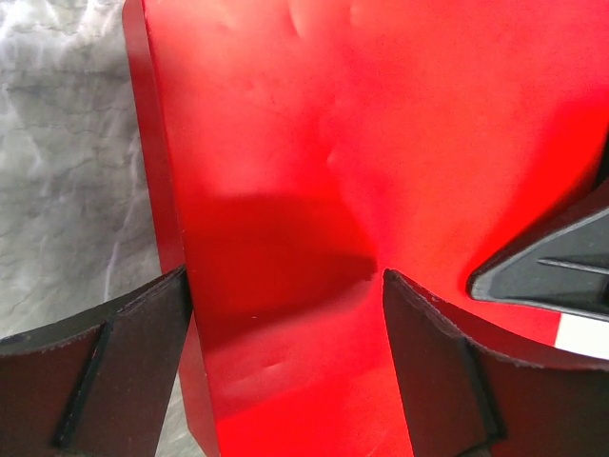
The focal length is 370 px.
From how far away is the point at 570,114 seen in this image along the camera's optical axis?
176 mm

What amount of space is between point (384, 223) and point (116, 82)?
0.409 feet

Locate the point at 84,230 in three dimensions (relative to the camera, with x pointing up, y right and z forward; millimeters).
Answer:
(0, -95, 160)

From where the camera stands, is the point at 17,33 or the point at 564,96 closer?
the point at 17,33

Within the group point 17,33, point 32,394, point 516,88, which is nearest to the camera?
point 32,394

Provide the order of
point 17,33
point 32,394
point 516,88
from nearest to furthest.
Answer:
1. point 32,394
2. point 17,33
3. point 516,88

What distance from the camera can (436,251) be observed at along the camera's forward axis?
16.6 cm

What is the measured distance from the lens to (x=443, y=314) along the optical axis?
0.312 ft

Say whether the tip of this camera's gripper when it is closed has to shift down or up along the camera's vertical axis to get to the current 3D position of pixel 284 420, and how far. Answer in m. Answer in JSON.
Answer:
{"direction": "down", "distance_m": 0.062}

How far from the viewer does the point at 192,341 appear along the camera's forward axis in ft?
0.475

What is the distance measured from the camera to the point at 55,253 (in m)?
0.155

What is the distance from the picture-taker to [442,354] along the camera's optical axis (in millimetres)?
87

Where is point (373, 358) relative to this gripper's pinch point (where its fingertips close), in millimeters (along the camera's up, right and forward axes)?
(-39, 37, 17)

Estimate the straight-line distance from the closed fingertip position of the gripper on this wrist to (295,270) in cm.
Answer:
0.9

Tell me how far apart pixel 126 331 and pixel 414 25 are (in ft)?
0.452

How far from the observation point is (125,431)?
0.302 ft

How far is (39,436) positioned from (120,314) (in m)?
0.031

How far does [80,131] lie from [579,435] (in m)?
0.175

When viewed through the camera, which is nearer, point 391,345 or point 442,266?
point 391,345

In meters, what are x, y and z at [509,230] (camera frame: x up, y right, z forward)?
(0.000, 0.100, 0.180)

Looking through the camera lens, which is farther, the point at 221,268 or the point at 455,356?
the point at 221,268

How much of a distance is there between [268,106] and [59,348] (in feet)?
0.291

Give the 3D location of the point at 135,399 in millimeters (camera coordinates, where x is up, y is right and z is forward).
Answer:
(-45, -44, 98)

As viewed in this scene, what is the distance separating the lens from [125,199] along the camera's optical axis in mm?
167

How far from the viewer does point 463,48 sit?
145 millimetres

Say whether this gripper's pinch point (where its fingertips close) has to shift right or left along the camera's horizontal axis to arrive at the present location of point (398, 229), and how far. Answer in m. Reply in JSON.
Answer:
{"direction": "right", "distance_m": 0.046}

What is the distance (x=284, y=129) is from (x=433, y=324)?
0.077m
